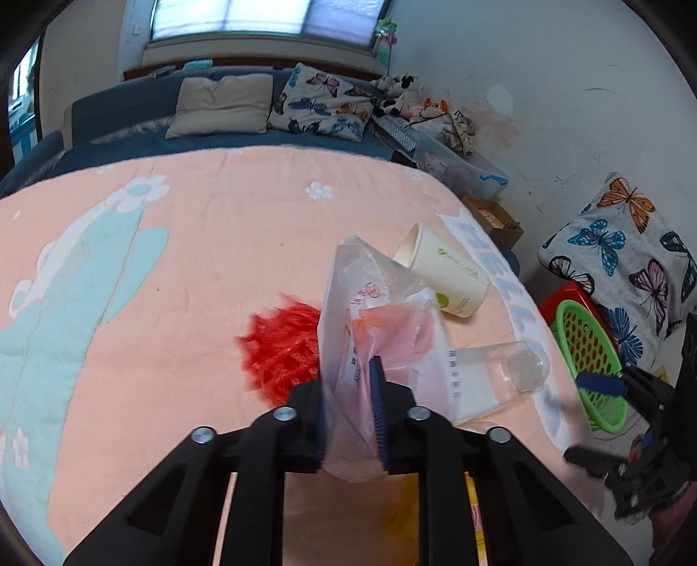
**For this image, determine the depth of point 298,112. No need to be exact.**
around 1283 mm

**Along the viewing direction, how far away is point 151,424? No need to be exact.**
around 128 mm

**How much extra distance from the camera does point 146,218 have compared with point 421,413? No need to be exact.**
around 159 mm

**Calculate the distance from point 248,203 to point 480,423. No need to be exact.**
around 334 mm

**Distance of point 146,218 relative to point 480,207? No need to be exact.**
around 1244 mm

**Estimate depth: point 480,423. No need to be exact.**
around 190 mm

